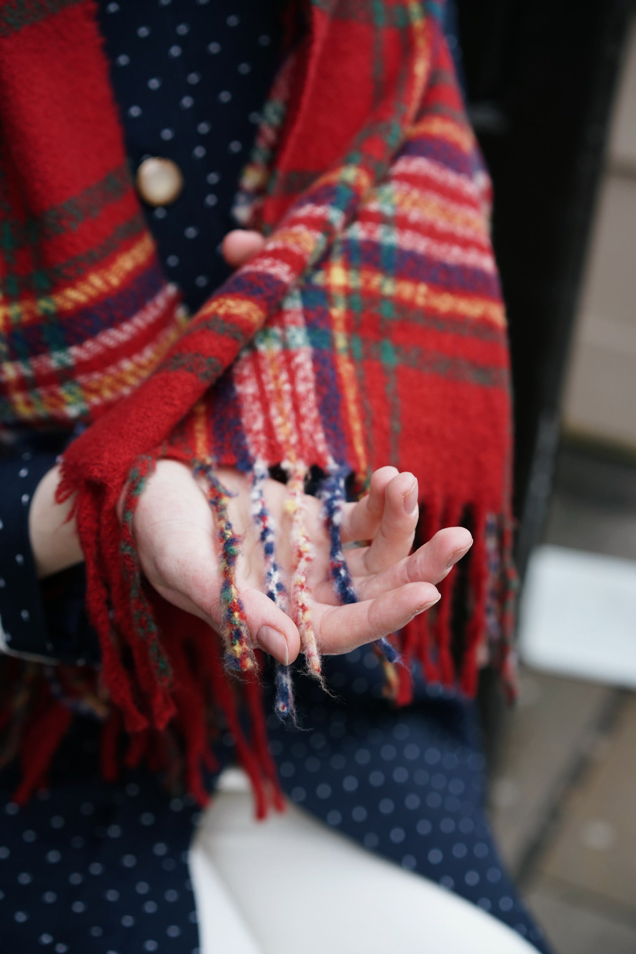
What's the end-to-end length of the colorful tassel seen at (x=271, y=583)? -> About 11.5 cm, I think.
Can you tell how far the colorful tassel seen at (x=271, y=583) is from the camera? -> I'd say 44.7 cm.
